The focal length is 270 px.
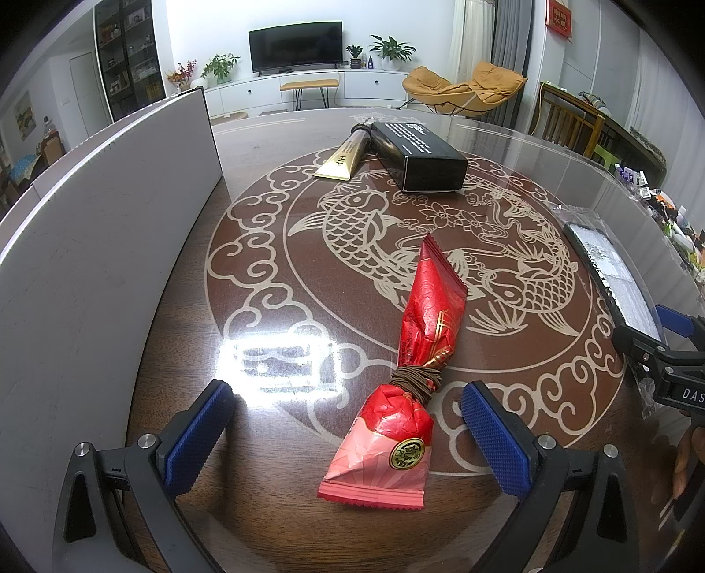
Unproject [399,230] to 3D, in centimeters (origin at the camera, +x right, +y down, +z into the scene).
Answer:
(3.7, -5.2, 18.1)

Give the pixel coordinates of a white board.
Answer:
[110, 247]

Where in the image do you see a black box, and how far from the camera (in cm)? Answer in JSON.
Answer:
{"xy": [419, 154], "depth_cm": 18.7}

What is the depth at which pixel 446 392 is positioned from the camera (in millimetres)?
116

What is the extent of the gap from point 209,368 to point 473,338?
137mm

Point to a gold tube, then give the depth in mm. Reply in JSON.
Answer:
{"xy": [344, 159], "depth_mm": 231}

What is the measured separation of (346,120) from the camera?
34.5 centimetres

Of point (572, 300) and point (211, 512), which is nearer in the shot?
point (211, 512)

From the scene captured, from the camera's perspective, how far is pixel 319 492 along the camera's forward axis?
74mm

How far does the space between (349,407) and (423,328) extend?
4.7cm

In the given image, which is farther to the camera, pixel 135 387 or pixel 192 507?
pixel 135 387

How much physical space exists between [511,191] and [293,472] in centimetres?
30.5

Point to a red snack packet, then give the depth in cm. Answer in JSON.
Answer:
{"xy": [414, 366], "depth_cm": 10.3}

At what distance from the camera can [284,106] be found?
2115 mm

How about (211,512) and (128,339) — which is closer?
(211,512)

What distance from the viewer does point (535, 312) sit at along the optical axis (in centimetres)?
14.1

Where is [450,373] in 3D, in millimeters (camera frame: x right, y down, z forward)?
(51, 33, 121)

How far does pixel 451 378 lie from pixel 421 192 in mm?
162

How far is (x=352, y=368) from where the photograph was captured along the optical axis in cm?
12.4

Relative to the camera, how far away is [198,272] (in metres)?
0.160

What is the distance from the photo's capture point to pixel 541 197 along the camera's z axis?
23.0 cm
